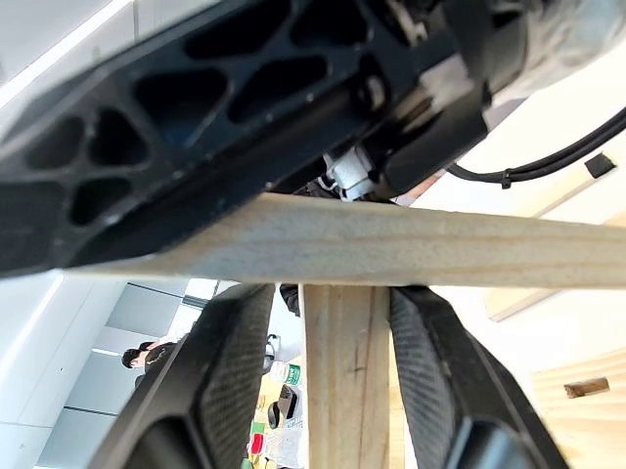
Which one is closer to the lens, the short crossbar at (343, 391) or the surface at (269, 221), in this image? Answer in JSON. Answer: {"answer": "surface at (269, 221)"}
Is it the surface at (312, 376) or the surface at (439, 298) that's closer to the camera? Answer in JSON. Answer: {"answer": "surface at (439, 298)"}
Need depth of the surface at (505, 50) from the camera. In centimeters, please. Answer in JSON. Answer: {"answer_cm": 8.9}
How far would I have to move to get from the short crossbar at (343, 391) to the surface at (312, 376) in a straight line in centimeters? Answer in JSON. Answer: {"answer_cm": 1.3}
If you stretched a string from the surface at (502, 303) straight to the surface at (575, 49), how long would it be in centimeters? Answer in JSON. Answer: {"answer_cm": 33.0}
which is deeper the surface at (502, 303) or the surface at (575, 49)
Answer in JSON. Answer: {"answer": "surface at (502, 303)"}
